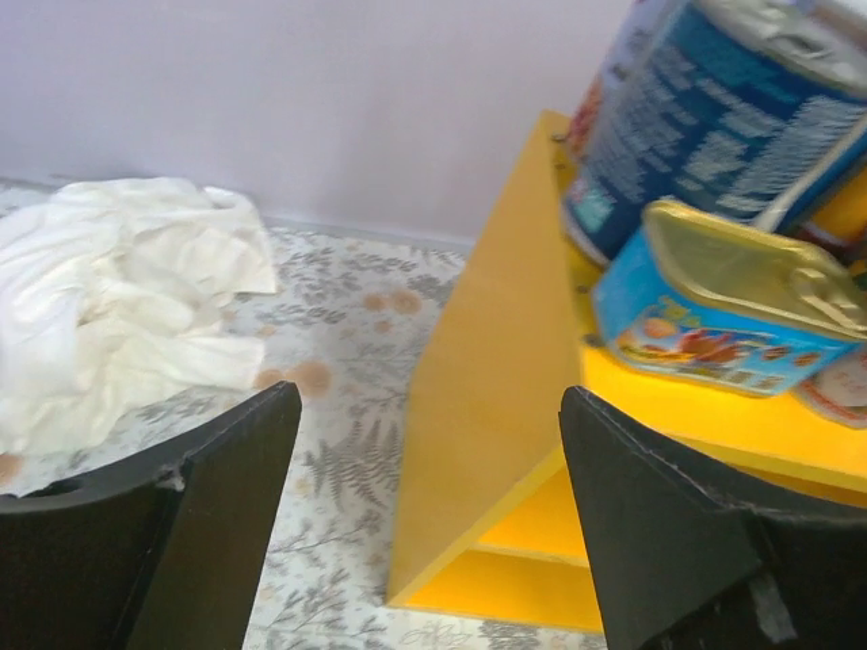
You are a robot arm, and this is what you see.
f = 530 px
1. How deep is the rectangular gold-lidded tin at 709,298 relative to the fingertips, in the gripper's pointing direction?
1.7 in
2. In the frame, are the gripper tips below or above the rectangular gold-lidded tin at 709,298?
below
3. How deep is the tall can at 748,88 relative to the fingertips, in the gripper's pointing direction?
4.0 in
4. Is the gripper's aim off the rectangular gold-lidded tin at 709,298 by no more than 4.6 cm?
no
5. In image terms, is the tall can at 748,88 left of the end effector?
no
